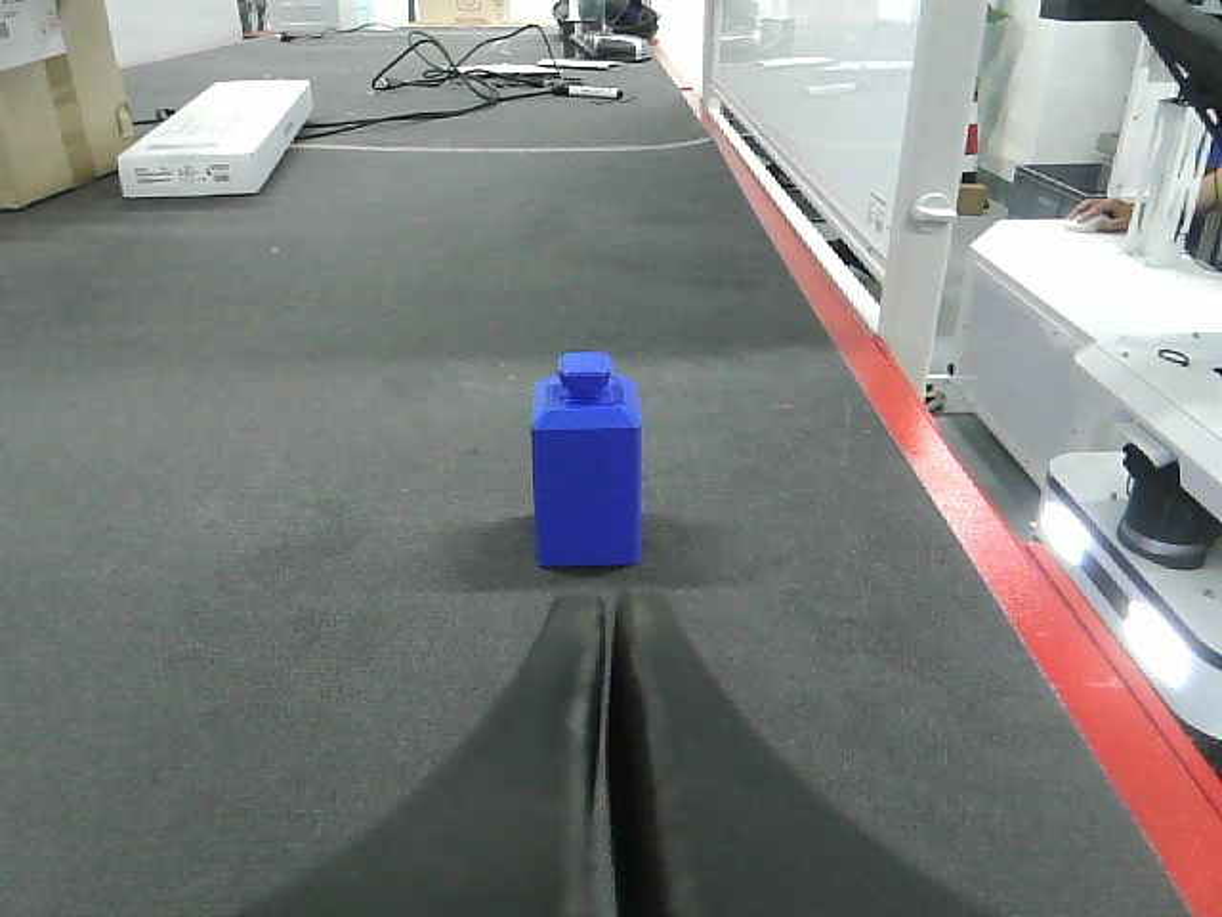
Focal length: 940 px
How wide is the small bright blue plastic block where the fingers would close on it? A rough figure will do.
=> approx. 0.04 meters
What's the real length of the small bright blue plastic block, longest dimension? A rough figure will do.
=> approx. 0.09 meters
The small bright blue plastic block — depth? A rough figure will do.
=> approx. 0.38 meters
